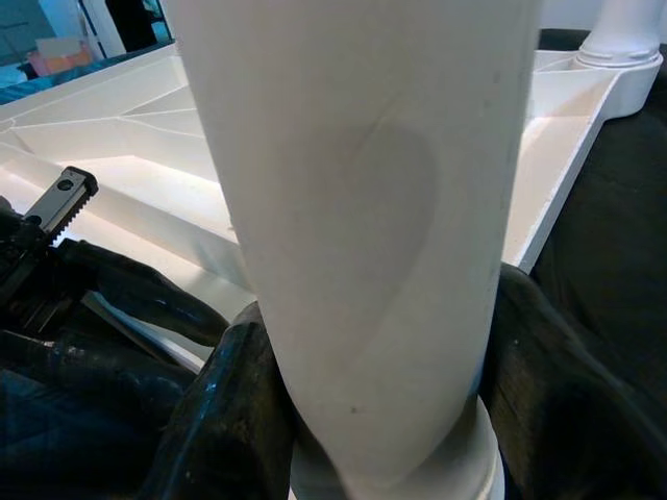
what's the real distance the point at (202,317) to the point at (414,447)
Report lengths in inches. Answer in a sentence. distance from the point at (202,317) to the point at (414,447) is roughly 4.3 inches
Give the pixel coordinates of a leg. (365,228)
